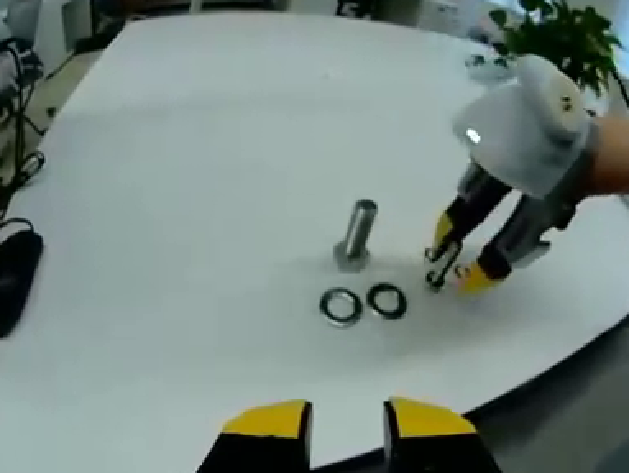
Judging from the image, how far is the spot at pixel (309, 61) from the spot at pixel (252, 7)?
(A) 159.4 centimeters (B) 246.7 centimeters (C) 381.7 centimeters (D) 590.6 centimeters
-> C
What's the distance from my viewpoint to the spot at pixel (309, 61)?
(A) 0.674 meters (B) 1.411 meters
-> A
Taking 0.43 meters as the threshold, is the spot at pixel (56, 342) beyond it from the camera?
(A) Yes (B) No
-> B
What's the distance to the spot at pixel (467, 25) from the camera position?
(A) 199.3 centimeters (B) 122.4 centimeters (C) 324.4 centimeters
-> C
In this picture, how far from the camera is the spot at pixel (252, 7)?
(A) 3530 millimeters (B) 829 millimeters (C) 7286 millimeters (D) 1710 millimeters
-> A
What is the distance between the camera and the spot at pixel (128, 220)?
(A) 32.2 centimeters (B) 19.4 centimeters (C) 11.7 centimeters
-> A
